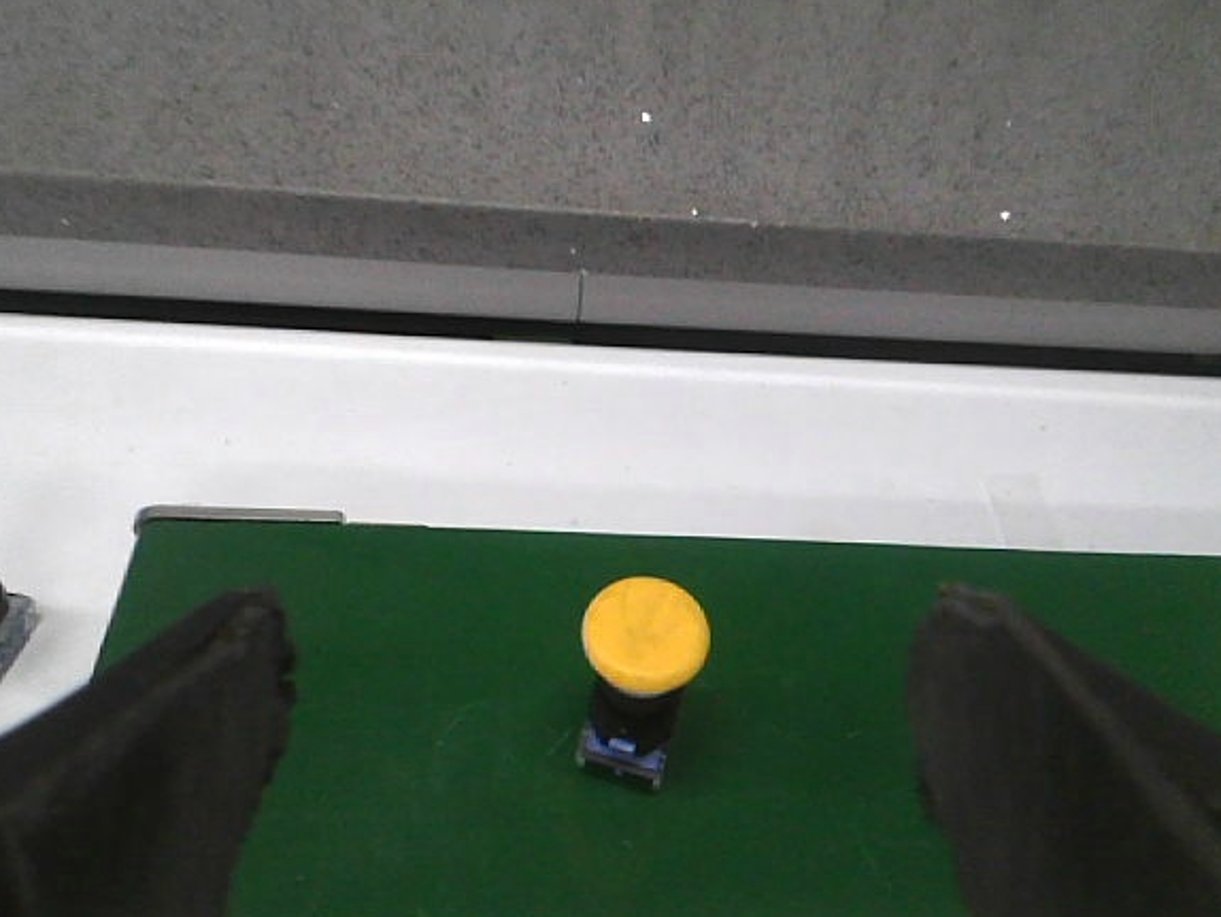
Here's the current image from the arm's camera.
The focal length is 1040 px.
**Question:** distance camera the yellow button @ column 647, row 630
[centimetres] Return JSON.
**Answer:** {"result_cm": 31.2}

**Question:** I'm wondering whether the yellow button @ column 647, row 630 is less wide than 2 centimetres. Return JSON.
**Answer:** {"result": false}

